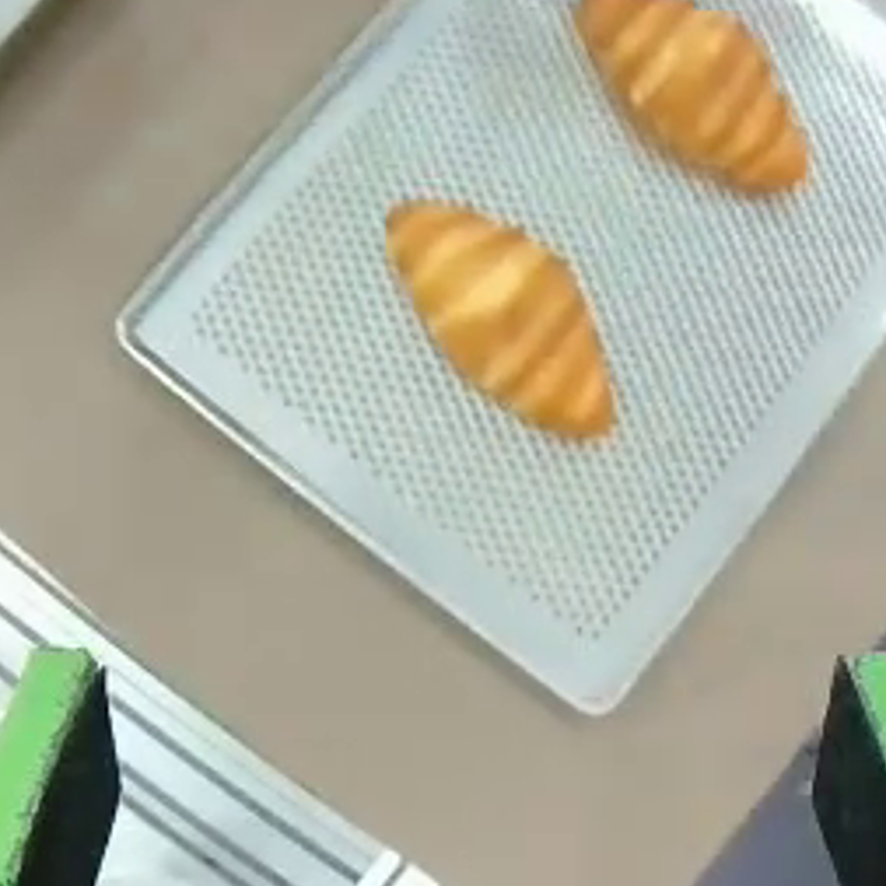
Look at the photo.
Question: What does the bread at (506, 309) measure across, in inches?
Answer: Something like 2.6 in.

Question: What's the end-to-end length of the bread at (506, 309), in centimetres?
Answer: About 12.9 cm, I think.

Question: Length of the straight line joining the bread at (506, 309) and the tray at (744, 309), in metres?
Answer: About 0.137 m.

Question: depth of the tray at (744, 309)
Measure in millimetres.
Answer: Roughly 640 mm from the viewpoint.

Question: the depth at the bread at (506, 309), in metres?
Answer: About 0.580 m from the camera.

